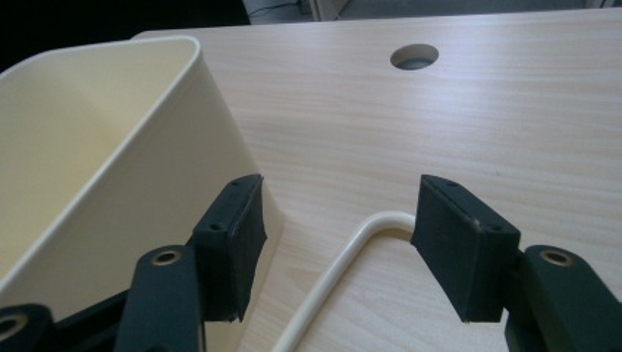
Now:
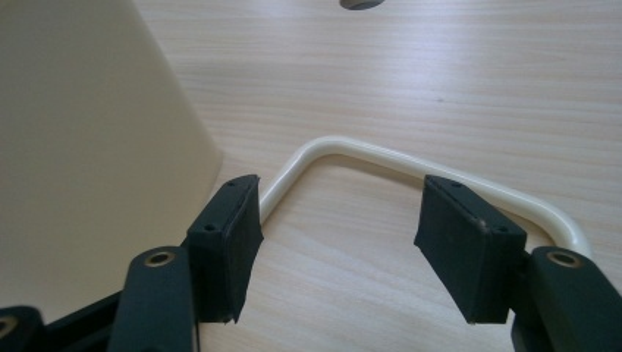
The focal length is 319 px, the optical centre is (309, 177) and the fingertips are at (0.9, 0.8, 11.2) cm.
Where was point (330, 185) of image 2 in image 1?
[392, 260]
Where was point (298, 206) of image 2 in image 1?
[360, 278]
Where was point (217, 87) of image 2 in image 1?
[276, 144]
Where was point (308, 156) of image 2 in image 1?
[372, 227]
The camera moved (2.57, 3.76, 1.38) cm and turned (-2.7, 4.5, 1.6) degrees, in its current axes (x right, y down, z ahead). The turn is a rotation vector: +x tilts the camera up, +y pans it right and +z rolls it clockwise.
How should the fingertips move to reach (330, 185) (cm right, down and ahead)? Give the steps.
Same point in image 1: (392, 260)
Lens distortion: small
Corrected for the turn = (392, 260) rotated by (2.7, -4.5, -1.6) degrees = (367, 241)
Parallax in y = 241 − 185 = 56 px
Pixels from centre = 241 − 177 = 64 px
Depth = (focal length × move down − pixels from centre × move ahead) / parallax = (319 × 3.76 − 64 × 1.38) / 56 = (1199.44 − 88.32) / 56 = 1111.12 / 56 = 19.8 cm
Right of the camera = (x − centre x) × depth / focal length = (330 − 309) × 19.8 / 319 = 1.3 cm
Down from the camera = (y − centre y) × depth / focal length = (185 − 177) × 19.8 / 319 = 0.5 cm
From the fingertips = (right, down, depth) − fingertips = (1.3, 0.5, 19.8) − (0.9, 0.8, 11.2) = (0.4, -0.3, 8.6) cm
Is that point where the fingertips would close? no
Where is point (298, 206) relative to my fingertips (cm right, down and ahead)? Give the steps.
Same point in image 1: (360, 278)
Lens distortion: small
Corrected for the turn = (360, 278) rotated by (2.7, -4.5, -1.6) degrees = (337, 260)
Parallax in y = 260 − 206 = 54 px
Pixels from centre = 260 − 177 = 83 px
Depth = (focal length × move down − pixels from centre × move ahead) / parallax = (319 × 3.76 − 83 × 1.38) / 54 = (1199.44 − 114.54) / 54 = 1084.9 / 54 = 20.1 cm
Right of the camera = (x − centre x) × depth / focal length = (298 − 309) × 20.1 / 319 = -0.7 cm
Down from the camera = (y − centre y) × depth / focal length = (206 − 177) × 20.1 / 319 = 1.8 cm
From the fingertips = (right, down, depth) − fingertips = (-0.7, 1.8, 20.1) − (0.9, 0.8, 11.2) = (-1.6, 1.0, 8.9) cm
Is that point where the fingertips would close? no
